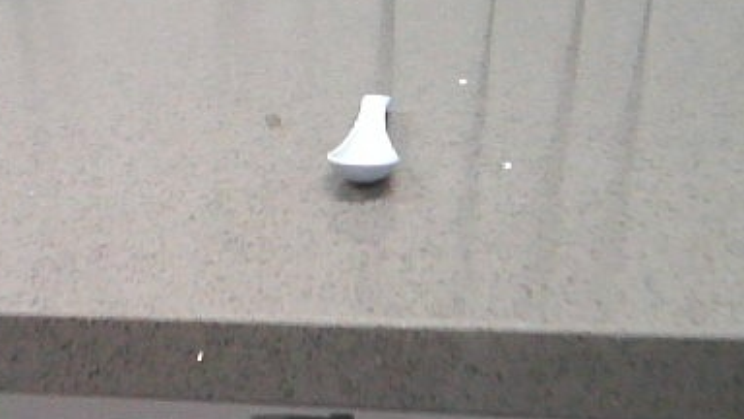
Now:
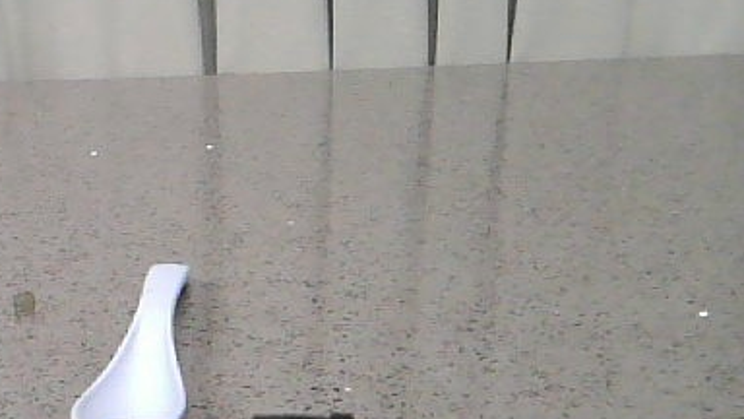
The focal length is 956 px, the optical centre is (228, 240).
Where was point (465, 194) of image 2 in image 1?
[603, 68]
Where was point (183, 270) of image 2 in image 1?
[387, 99]
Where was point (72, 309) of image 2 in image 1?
[307, 123]
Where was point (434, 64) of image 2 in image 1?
out of view
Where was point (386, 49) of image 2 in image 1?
out of view
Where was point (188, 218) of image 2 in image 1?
[383, 78]
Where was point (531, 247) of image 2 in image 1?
[652, 97]
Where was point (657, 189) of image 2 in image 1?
out of view
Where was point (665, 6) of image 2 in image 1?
out of view
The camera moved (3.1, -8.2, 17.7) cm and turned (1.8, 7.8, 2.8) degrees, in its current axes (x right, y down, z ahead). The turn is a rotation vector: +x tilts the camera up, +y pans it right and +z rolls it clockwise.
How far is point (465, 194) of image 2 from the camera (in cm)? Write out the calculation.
Same point in image 1: (603, 68)
Lens distortion: small
Corrected for the turn = (603, 68) rotated by (-1.8, -7.8, -2.8) degrees = (451, 91)
Parallax in y = 91 - 194 = -103 px
Pixels from centre = 91 - 240 = -149 px
Depth = (focal length * move down - pixels from centre * move ahead) / parallax = (956 * (-8.2) - (-149) * 17.7) / (-103) = (-7839.2 - (-2637.3)) / (-103) = -5201.9 / (-103) = 50.5 cm
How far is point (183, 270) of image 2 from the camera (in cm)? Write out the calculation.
Same point in image 1: (387, 99)
Lens distortion: small
Corrected for the turn = (387, 99) rotated by (-1.8, -7.8, -2.8) degrees = (249, 127)
Parallax in y = 127 - 270 = -143 px
Pixels from centre = 127 - 240 = -113 px
Depth = (focal length * move down - pixels from centre * move ahead) / parallax = (956 * (-8.2) - (-113) * 17.7) / (-143) = (-7839.2 - (-2000.1)) / (-143) = -5839.1 / (-143) = 40.8 cm
